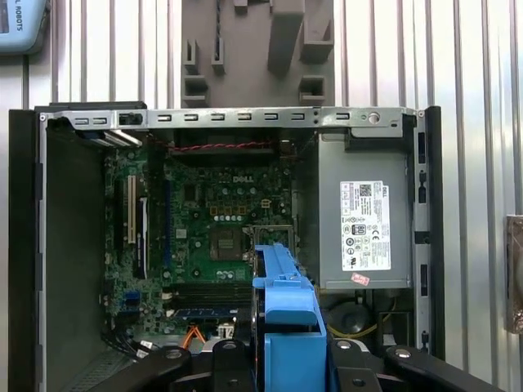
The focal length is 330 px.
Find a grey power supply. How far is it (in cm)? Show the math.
Pixel: (364, 221)
Opposite edges: (373, 143), (374, 287)
Size in the image = √((374 − 373)² + (287 − 143)²) = 144 px
Actual size ≈ 12.5 cm
Depth = focal length × actual size / size in the image = 330 × 12.5 / 144 = 28.6 cm
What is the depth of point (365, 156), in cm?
28.3
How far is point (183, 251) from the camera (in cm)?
41.9
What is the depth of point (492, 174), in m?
0.44
